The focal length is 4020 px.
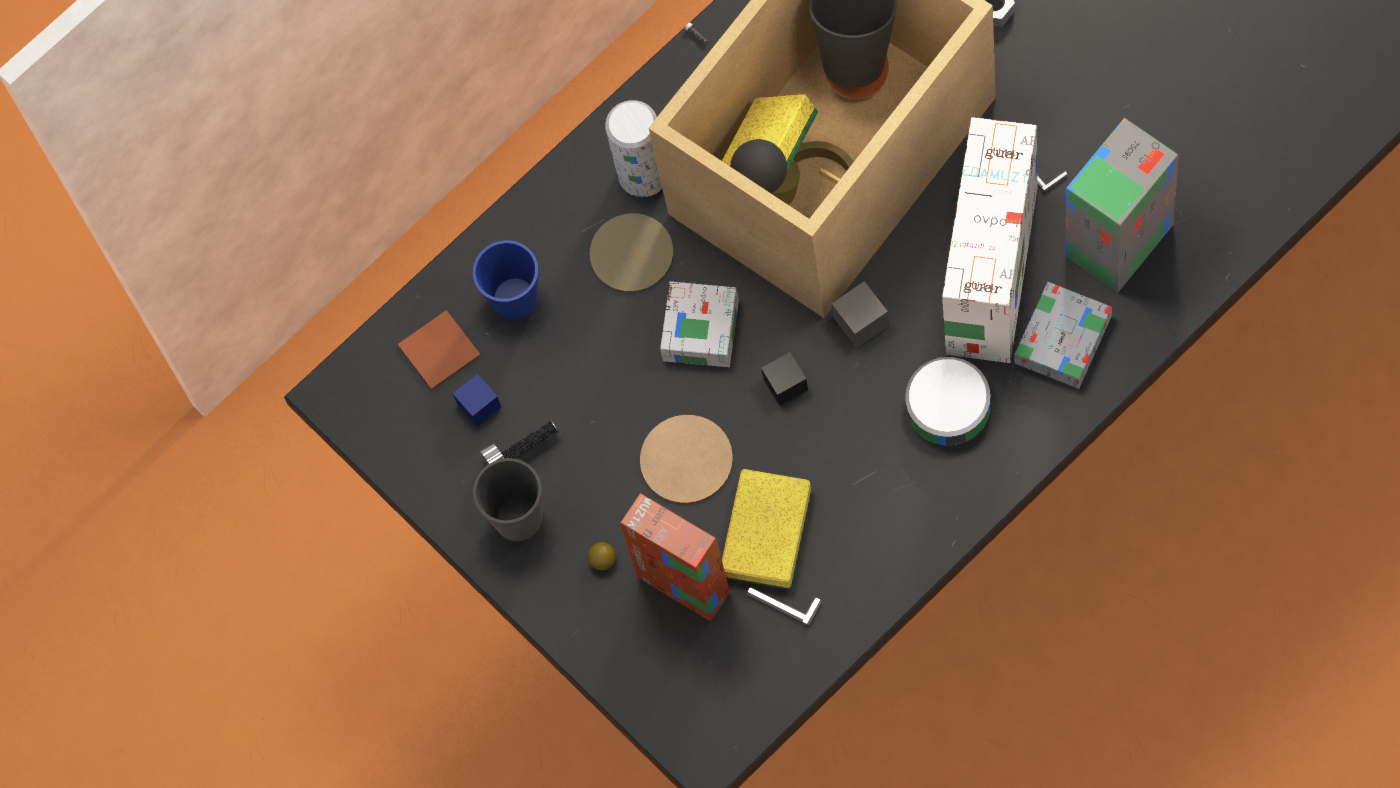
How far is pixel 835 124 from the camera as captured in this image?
4.17 meters

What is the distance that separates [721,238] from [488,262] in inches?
9.39

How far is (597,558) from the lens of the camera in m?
4.01

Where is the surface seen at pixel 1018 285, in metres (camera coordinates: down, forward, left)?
(-0.109, 4.032, -0.319)

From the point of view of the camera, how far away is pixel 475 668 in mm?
4653

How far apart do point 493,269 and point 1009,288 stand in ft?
1.79

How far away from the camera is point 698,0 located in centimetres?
492.3

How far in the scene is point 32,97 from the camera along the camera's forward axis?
12.949 ft

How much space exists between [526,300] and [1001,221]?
49.5 cm

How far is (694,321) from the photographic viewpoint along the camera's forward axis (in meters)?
4.07

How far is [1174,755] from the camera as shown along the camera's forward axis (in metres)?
4.55

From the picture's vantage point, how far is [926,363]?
13.261 feet

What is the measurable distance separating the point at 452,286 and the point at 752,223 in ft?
1.15

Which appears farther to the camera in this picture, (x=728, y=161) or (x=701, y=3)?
(x=701, y=3)

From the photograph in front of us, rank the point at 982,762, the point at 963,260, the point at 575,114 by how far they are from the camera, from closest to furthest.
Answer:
the point at 963,260 → the point at 982,762 → the point at 575,114

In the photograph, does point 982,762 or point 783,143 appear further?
point 982,762

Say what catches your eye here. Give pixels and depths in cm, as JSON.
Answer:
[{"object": "cup", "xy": [853, 38], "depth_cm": 401.8}, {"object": "box", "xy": [1121, 205], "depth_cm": 392.5}]

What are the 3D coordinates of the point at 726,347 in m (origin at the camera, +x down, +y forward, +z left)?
(-0.047, 4.062, -0.027)
